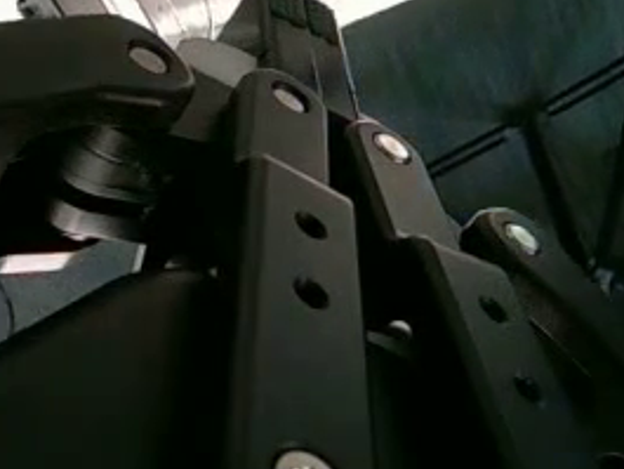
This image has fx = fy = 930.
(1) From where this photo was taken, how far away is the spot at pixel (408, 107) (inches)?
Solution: That's 52.0 inches.
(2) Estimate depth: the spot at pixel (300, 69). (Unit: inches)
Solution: It's about 5.4 inches away.
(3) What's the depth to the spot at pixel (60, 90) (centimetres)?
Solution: Maybe 9.6 centimetres.
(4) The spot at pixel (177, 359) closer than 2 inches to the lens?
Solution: No
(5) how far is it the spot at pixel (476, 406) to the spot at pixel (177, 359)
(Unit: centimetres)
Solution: Close to 2.6 centimetres.
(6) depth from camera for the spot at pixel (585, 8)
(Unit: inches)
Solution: Looks like 48.5 inches.
